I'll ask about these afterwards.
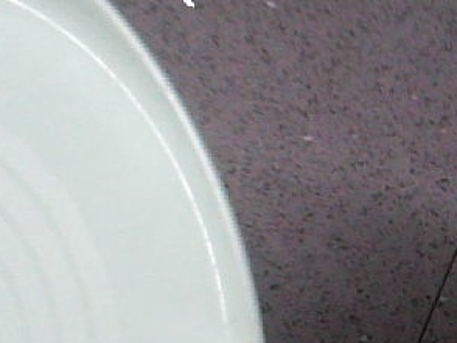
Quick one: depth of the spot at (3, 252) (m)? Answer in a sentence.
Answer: I'd say 0.150 metres.
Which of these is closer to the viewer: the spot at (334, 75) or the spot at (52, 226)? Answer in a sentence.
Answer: The spot at (52, 226) is in front.
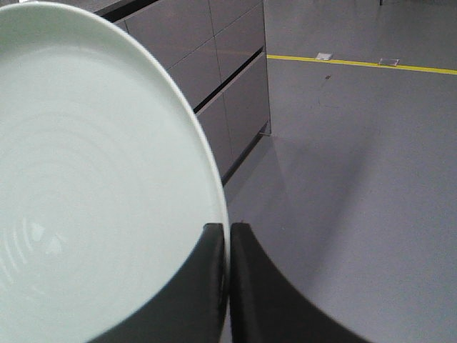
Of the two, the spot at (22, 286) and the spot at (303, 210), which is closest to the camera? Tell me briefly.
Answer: Looks like the spot at (22, 286).
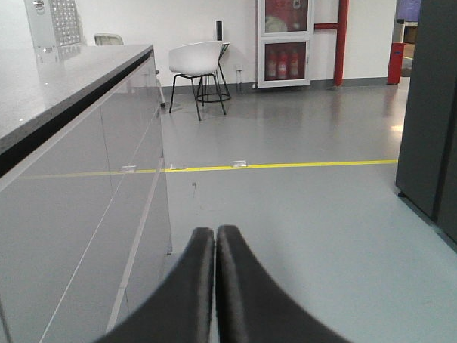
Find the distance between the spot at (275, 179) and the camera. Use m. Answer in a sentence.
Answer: It's roughly 2.471 metres from the lens.
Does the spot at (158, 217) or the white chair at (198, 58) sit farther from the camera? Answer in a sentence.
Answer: The white chair at (198, 58) is further.
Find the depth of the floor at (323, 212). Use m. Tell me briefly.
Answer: Maybe 2.054 metres.
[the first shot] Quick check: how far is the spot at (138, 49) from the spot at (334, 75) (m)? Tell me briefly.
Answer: Just about 0.309 metres.
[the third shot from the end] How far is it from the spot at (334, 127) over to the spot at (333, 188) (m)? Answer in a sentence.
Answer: That's roughly 0.038 metres.
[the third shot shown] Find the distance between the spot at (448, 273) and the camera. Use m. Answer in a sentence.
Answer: The spot at (448, 273) sits about 1.582 metres away.
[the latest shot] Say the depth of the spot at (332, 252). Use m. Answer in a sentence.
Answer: I'd estimate 1.722 metres.
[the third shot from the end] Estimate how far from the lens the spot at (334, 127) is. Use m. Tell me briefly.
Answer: Somewhere near 0.421 metres.
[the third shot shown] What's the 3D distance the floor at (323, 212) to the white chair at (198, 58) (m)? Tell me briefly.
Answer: Straight line: 2.381 metres.
